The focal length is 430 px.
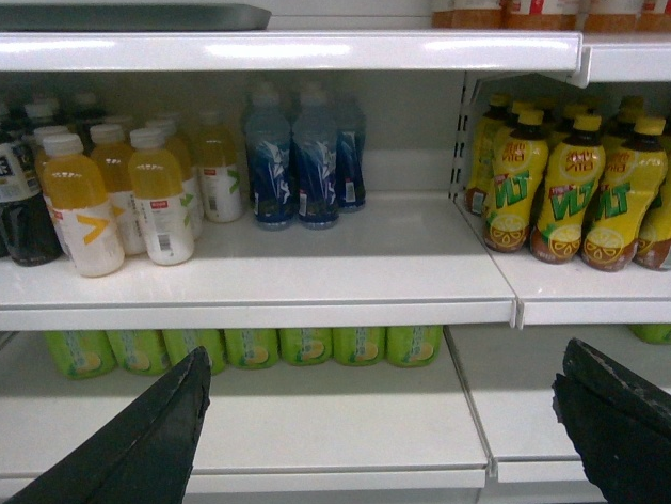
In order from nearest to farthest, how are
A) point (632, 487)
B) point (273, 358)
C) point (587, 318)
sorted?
point (632, 487)
point (587, 318)
point (273, 358)

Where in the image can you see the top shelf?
(284, 50)

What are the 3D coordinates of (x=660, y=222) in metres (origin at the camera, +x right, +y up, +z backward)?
(0.451, 0.041, -0.578)

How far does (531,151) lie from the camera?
0.575 m

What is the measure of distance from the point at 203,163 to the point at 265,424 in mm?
442

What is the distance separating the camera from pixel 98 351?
0.773m

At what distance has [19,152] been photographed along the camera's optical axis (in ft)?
1.903

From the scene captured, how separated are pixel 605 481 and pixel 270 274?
1.784 ft

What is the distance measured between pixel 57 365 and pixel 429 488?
28.71 inches

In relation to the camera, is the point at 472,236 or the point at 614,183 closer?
the point at 614,183

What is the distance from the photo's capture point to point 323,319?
55.2 cm

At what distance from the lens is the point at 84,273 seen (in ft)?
1.950

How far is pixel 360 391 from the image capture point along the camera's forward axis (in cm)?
76.1

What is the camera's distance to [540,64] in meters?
0.400

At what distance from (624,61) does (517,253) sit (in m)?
0.312

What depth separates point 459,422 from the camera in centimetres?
70.0

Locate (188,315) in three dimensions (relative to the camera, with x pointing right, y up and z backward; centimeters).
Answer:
(-18.8, -8.1, -54.6)

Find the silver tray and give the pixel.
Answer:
[128, 15]

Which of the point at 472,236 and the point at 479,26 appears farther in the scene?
the point at 472,236
